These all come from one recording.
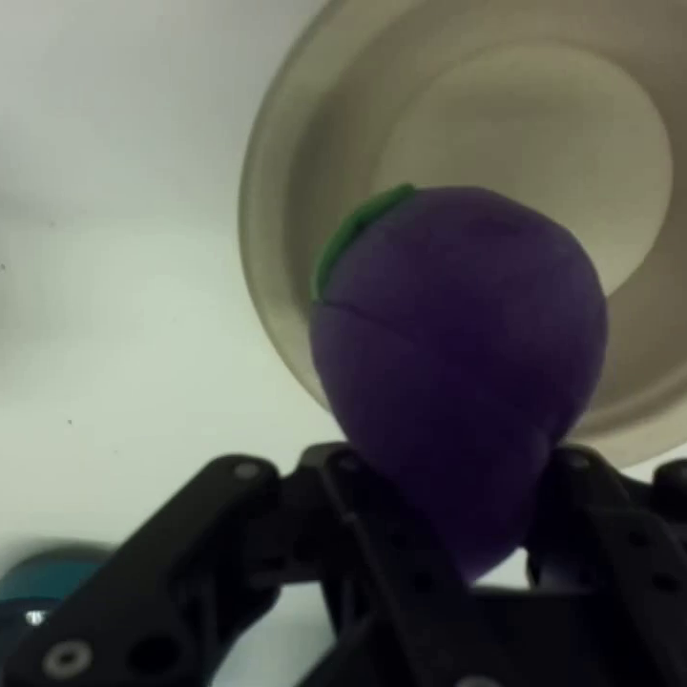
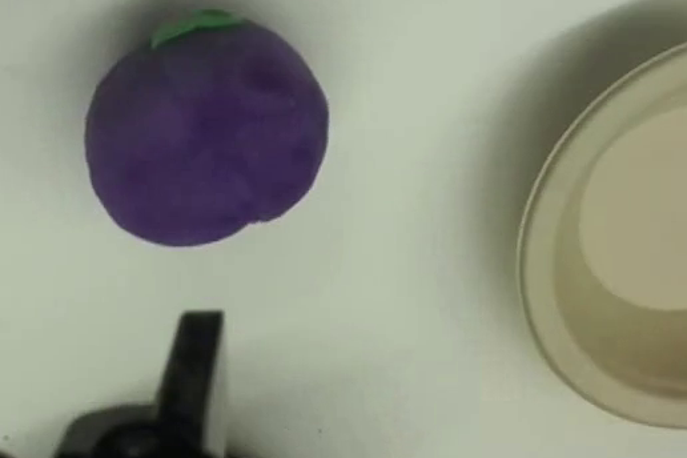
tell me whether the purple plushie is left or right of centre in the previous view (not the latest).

right

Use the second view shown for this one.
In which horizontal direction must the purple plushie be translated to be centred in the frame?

right

